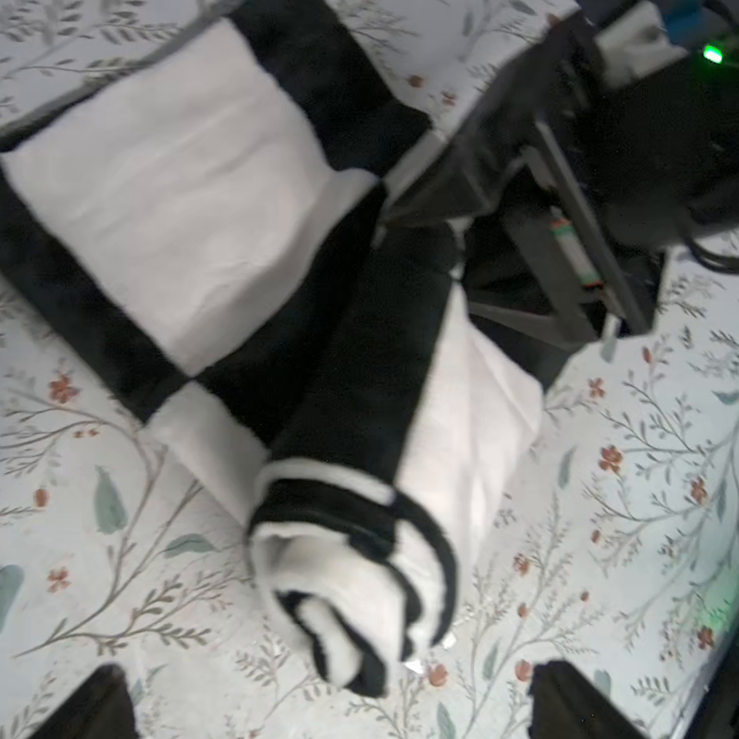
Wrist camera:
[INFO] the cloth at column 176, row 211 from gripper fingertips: 24.5 cm
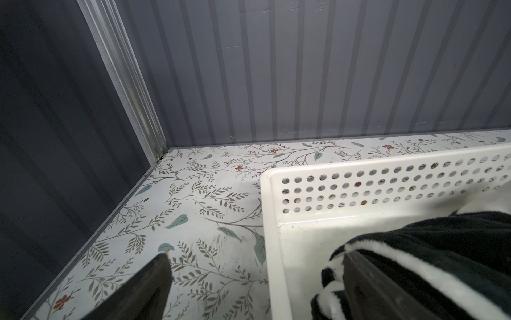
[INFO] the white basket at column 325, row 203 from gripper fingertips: 14.9 cm
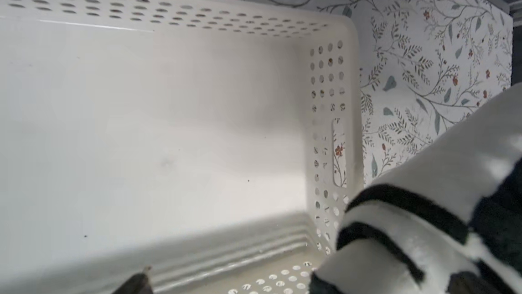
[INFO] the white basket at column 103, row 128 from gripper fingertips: 23.2 cm
